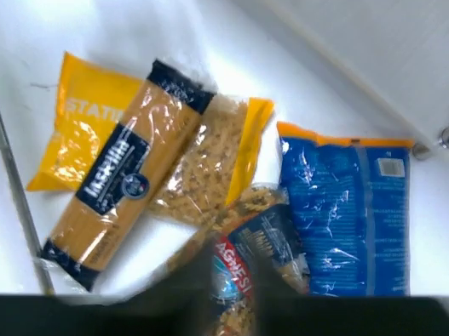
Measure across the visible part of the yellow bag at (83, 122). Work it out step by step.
True size ≈ 16.7 cm
Endpoints: (59, 189), (103, 68)
Size in the image = √((103 − 59)² + (189 − 68)²) = 129 px
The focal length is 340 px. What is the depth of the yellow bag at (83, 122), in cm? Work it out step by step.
Depth = focal length × true size ÷ size in the image = 340 × 16.7 ÷ 129 = 44.0 cm
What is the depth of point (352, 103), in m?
0.47
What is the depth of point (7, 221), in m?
0.44
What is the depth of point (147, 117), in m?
0.39
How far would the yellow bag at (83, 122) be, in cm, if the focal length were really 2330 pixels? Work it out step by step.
Depth = focal length × true size ÷ size in the image = 2330 × 16.7 ÷ 129 = 301.6 cm
